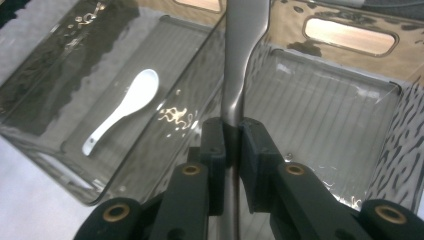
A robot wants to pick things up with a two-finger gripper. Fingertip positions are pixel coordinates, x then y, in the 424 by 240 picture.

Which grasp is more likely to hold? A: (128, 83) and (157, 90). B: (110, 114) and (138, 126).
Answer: B

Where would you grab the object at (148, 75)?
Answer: [[117, 106], [133, 127]]

